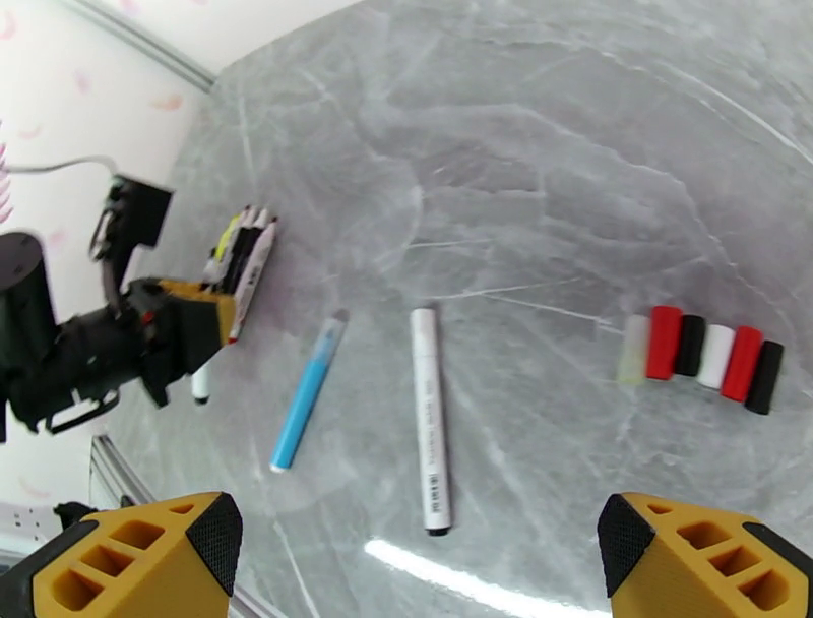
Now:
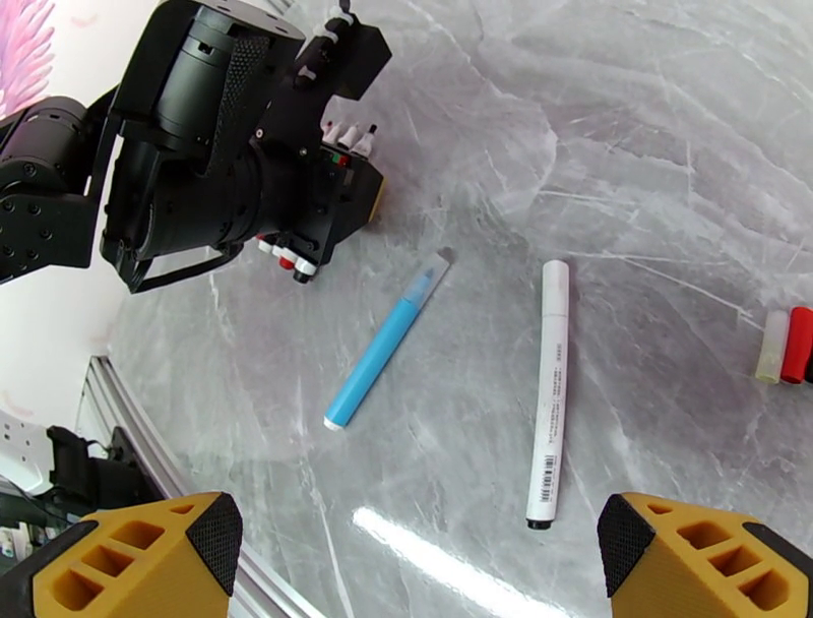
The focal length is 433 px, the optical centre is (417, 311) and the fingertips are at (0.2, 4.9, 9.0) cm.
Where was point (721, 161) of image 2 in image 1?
[573, 176]
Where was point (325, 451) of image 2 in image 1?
[278, 491]
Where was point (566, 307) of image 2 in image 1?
[432, 348]
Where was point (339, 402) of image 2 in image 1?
[279, 449]
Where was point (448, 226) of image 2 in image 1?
[342, 289]
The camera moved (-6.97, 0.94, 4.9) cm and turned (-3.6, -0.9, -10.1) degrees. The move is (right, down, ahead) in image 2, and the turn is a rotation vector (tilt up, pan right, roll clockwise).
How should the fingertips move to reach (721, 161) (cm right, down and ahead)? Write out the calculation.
Same point in image 1: (573, 176)
Lens distortion: too large to triangulate
Depth ≈ 20.4 cm
Right of the camera ≈ 19.2 cm
Down from the camera ≈ -9.5 cm
Offset = (right, down, depth) - fingertips = (19.2, -9.5, 20.4) - (0.2, 4.9, 9.0) = (19.0, -14.4, 11.4) cm
Between the fingers? no
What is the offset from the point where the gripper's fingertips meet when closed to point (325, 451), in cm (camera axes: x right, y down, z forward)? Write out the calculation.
Same point in image 1: (278, 491)
Lens distortion: too large to triangulate
Depth ≈ 28.3 cm
Right of the camera ≈ -6.4 cm
Down from the camera ≈ 9.7 cm
Offset = (right, down, depth) - fingertips = (-6.4, 9.7, 28.3) - (0.2, 4.9, 9.0) = (-6.6, 4.8, 19.3) cm
Between the fingers? no
